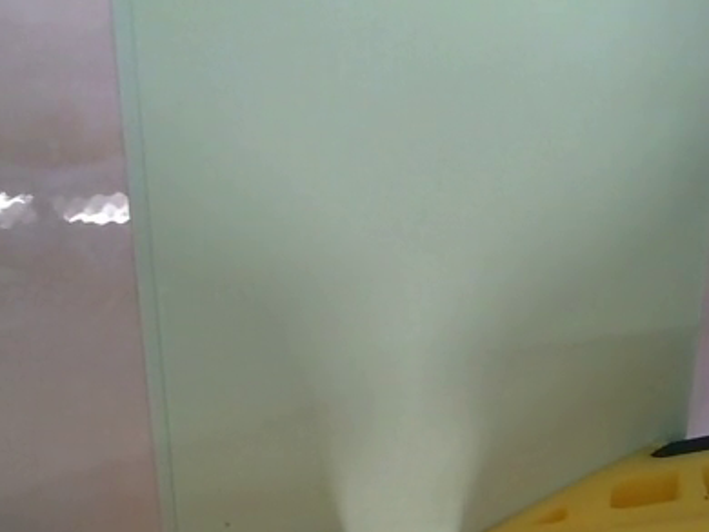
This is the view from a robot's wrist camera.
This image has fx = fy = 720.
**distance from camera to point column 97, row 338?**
about 2.6 in

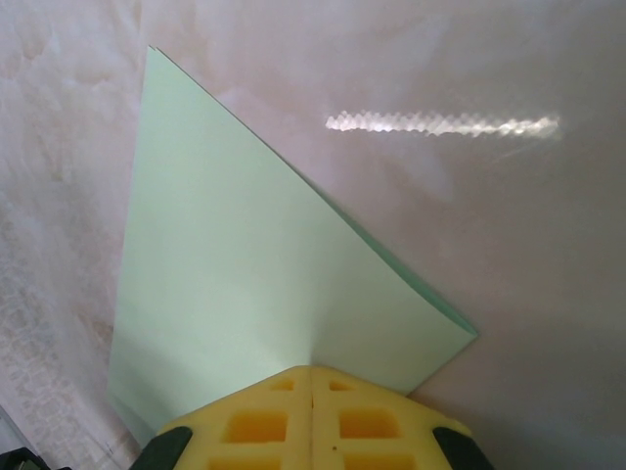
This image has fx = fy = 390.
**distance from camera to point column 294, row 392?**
about 3.0 in

